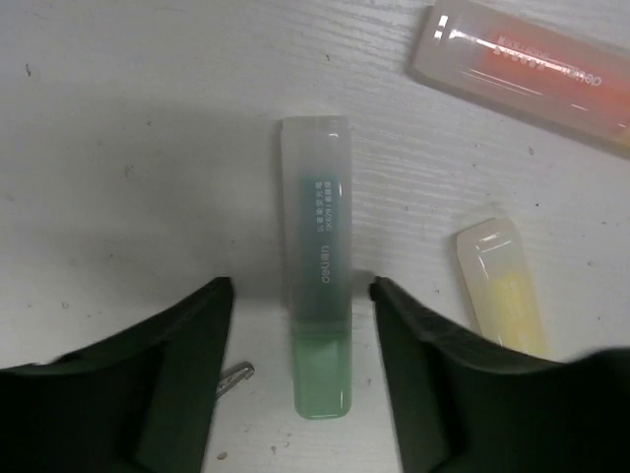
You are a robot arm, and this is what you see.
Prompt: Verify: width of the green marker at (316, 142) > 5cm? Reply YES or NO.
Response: NO

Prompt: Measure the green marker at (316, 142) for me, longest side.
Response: 11.5cm

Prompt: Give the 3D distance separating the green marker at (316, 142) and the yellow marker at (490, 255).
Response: 7.8cm

